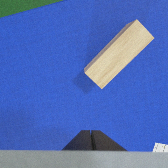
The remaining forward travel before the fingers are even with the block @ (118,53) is 67 mm.
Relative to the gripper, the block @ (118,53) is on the right.
